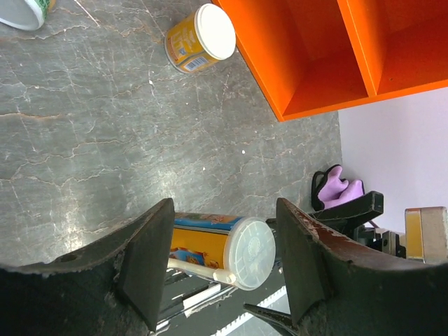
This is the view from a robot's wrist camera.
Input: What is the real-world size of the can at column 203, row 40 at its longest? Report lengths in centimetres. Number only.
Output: 9.5
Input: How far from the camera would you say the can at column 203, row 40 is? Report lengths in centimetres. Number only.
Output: 32.4
